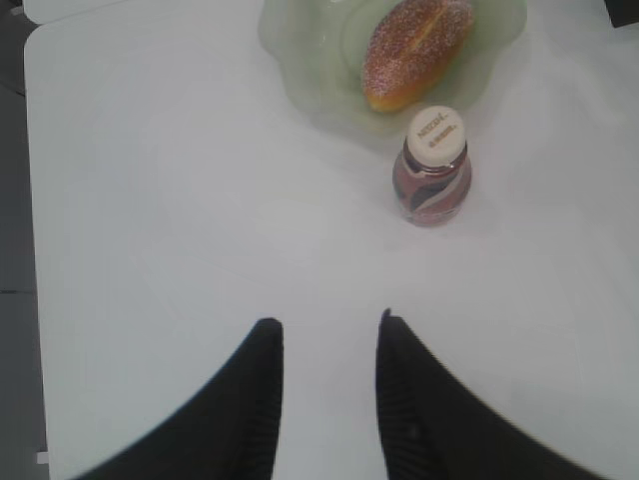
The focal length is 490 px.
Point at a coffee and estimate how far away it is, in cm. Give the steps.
Location: (432, 170)
Edges: (393, 166), (470, 166)
Size in the image = 470 − 393 = 77 px
Physical size ≈ 5.0 cm
Depth = focal length × physical size ÷ size in the image = 490 × 5.0 ÷ 77 = 31.8 cm
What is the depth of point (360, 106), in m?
0.438
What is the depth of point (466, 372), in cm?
40.1
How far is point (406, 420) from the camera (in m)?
0.088
